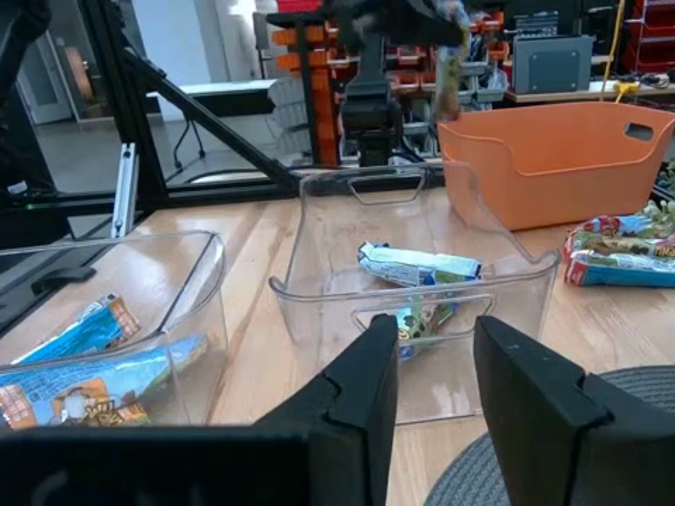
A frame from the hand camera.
For alignment with the orange bin at (536, 176), the direction of travel is right.
Along the gripper's pointing direction, the orange bin at (536, 176) lies ahead of the fingertips by 40.4 centimeters.
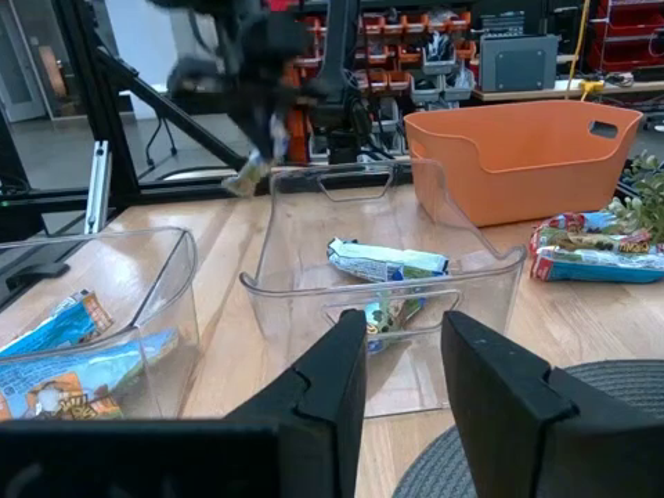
For alignment with the orange bin at (520, 173), the direction of travel is right.
Along the gripper's pointing direction, the orange bin at (520, 173) lies ahead of the fingertips by 40.8 centimeters.
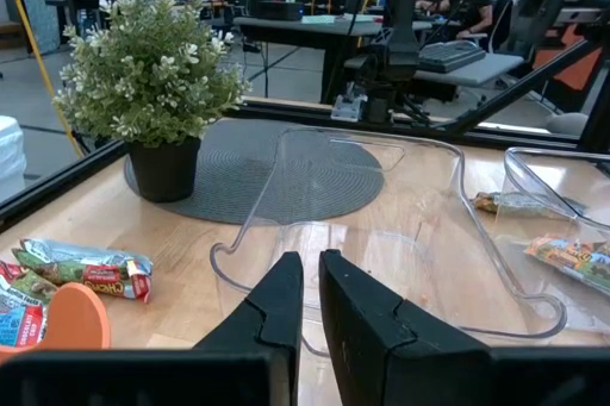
For alignment with the wrapper at (113, 270), the direction of travel is left.
Along the gripper's pointing direction, the wrapper at (113, 270) lies ahead of the fingertips by 17.7 centimeters.
